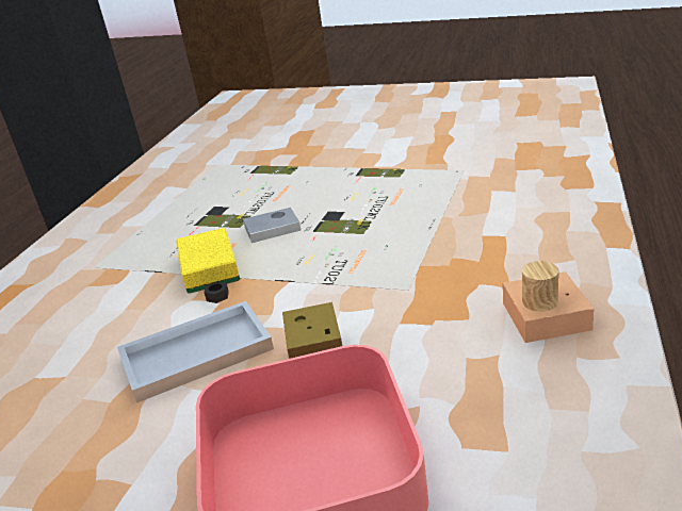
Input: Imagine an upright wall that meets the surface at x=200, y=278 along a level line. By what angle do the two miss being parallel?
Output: 1 deg
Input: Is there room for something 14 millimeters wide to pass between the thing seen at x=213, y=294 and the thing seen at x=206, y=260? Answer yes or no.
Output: no
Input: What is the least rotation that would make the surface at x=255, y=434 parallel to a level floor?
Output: 0 deg
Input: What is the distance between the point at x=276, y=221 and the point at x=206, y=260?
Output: 140 millimeters
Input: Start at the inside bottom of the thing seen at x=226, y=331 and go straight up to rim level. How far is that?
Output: 10 millimeters
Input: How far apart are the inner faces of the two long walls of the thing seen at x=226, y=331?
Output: 72 millimeters
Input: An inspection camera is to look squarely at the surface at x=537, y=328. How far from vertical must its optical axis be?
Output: 90 deg
